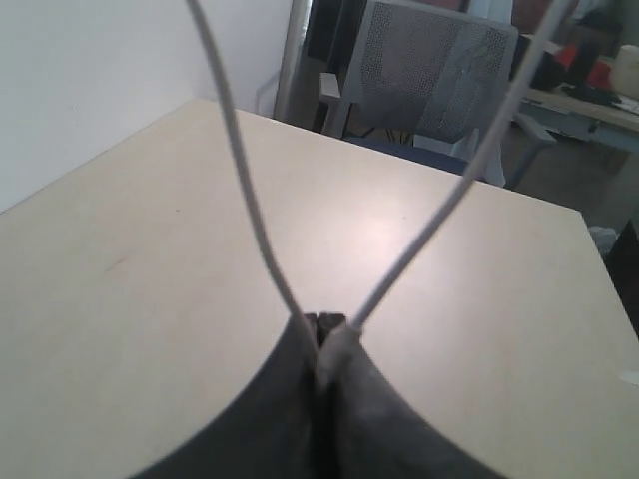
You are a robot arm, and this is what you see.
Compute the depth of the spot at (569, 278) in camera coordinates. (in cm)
63.8 centimeters
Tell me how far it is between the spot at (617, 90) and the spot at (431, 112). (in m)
0.722 meters
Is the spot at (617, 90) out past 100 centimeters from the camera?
Yes
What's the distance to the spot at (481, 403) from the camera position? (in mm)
435 millimeters
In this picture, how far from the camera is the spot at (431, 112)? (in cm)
151.7 centimeters
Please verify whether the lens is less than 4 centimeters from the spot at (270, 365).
No
